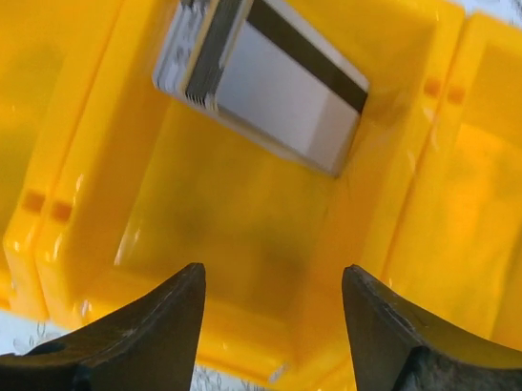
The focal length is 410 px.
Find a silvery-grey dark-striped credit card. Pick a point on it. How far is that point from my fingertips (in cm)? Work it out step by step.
Where the fingertips would meet: pixel (272, 275), depth ≈ 14.9 cm
Silvery-grey dark-striped credit card: pixel (249, 64), depth ≈ 16.9 cm
Ahead = object depth - fingertip depth = 16.9 - 14.9 = 2.0 cm
Right of the fingertips ≈ -1.0 cm
Down from the fingertips ≈ -8.4 cm
Straight-line distance = √(ahead² + right² + down²) = √(2.0² + (-1.0)² + (-8.4)²) = 8.7 cm
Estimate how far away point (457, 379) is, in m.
0.056
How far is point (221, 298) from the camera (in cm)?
22.2
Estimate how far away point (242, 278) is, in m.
0.223
